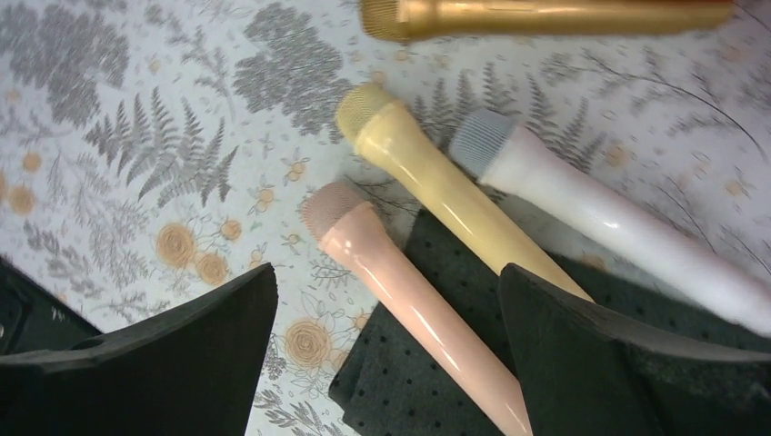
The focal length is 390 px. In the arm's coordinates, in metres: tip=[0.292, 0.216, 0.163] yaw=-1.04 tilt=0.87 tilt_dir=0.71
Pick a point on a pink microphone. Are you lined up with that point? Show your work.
Pink microphone: pixel (341, 220)
Where the gripper would land, going straight down: (427, 244)
Gap right in the image ≈ -0.055 m
Gap up in the image ≈ 0.017 m
Image right, in the arm's axes = (cos(yaw), sin(yaw)) = (cos(-1.04), sin(-1.04)) = (0.506, -0.862)
Image up, in the arm's axes = (-sin(yaw), cos(yaw)) = (0.862, 0.506)
Move = gap right × image right + gap up × image up = -0.055 × (0.506, -0.862) + 0.017 × (0.862, 0.506) = (-0.013, 0.056) m
Goal = tip + move = (0.292, 0.216) + (-0.013, 0.056) = (0.279, 0.272) m
Distance to move = √((-0.013)² + 0.056²) = 0.057 m
Lined up (within 0.02 m)? 0.057 ≥ 0.02, so no
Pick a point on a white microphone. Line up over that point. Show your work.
White microphone: pixel (499, 150)
Where the gripper would land, going straight down: (427, 244)
Gap right in the image ≈ 0.047 m
Gap up in the image ≈ 0.060 m
Image right, in the arm's axes = (cos(yaw), sin(yaw)) = (cos(-1.04), sin(-1.04)) = (0.506, -0.862)
Image up, in the arm's axes = (-sin(yaw), cos(yaw)) = (0.862, 0.506)
Move = gap right × image right + gap up × image up = 0.047 × (0.506, -0.862) + 0.060 × (0.862, 0.506) = (0.076, -0.010) m
Goal = tip + move = (0.292, 0.216) + (0.076, -0.010) = (0.368, 0.206) m
Distance to move = √(0.076² + (-0.010)²) = 0.077 m
Already lined up (within 0.02 m)? 0.077 ≥ 0.02, so no
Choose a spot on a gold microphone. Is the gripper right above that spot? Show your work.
Gold microphone: pixel (397, 20)
Where the gripper would land, going straight down: (427, 244)
Gap right in the image ≈ -0.018 m
Gap up in the image ≈ 0.150 m
Image right, in the arm's axes = (cos(yaw), sin(yaw)) = (cos(-1.04), sin(-1.04)) = (0.506, -0.862)
Image up, in the arm's axes = (-sin(yaw), cos(yaw)) = (0.862, 0.506)
Move = gap right × image right + gap up × image up = -0.018 × (0.506, -0.862) + 0.150 × (0.862, 0.506) = (0.120, 0.091) m
Goal = tip + move = (0.292, 0.216) + (0.120, 0.091) = (0.412, 0.307) m
Distance to move = √(0.120² + 0.091²) = 0.151 m
Lined up (within 0.02 m)? 0.151 ≥ 0.02, so no
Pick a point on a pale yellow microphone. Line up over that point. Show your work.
Pale yellow microphone: pixel (378, 126)
Where the gripper would land, going straight down: (427, 244)
Gap right in the image ≈ -0.029 m
Gap up in the image ≈ 0.079 m
Image right, in the arm's axes = (cos(yaw), sin(yaw)) = (cos(-1.04), sin(-1.04)) = (0.506, -0.862)
Image up, in the arm's axes = (-sin(yaw), cos(yaw)) = (0.862, 0.506)
Move = gap right × image right + gap up × image up = -0.029 × (0.506, -0.862) + 0.079 × (0.862, 0.506) = (0.053, 0.065) m
Goal = tip + move = (0.292, 0.216) + (0.053, 0.065) = (0.345, 0.281) m
Distance to move = √(0.053² + 0.065²) = 0.084 m
Already lined up (within 0.02 m)? 0.084 ≥ 0.02, so no
